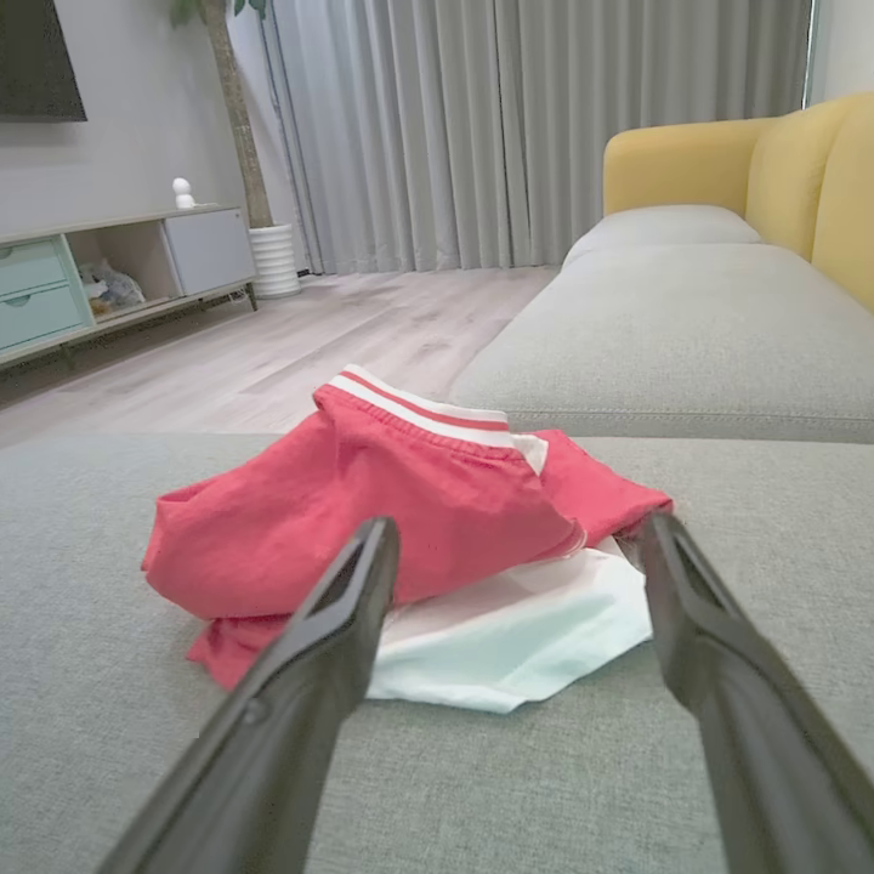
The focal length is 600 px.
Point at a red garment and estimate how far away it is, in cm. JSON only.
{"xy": [495, 495], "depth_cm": 22.4}
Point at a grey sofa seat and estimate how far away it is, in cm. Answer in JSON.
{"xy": [680, 341], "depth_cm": 69.1}
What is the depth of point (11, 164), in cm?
212.9
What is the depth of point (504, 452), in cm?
23.0
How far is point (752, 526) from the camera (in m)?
0.32
